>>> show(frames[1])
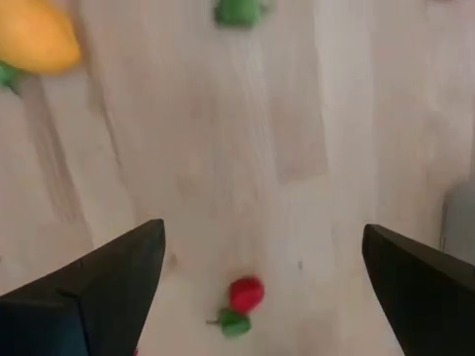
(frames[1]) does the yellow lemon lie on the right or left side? left
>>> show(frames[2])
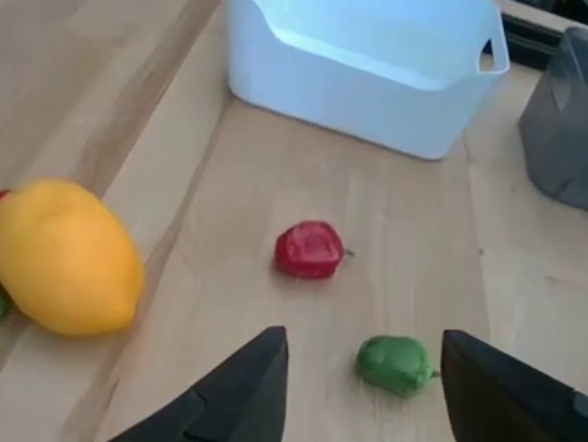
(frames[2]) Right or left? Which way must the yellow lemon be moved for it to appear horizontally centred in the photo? right
